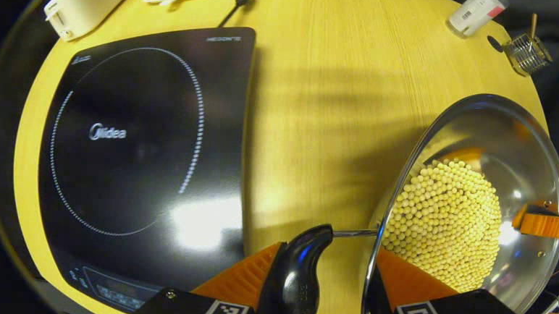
What's the distance from my viewpoint to the wooden table at x=324, y=74, in cm? Round it.

20

Let me know the depth of the steel pot at x=520, y=161. Report lengths in cm. Round it.

14

What distance is there between the wooden table at x=324, y=74 and the bottle at x=476, y=9, in cm? Round it.

28

